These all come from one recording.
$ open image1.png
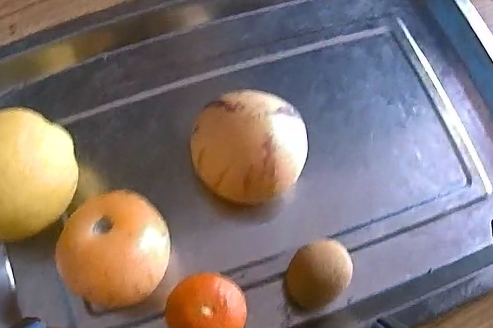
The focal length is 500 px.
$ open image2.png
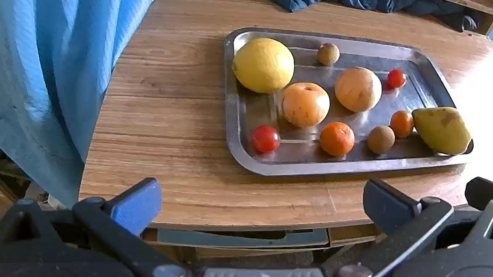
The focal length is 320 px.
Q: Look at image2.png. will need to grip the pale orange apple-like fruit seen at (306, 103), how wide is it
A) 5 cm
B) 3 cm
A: A
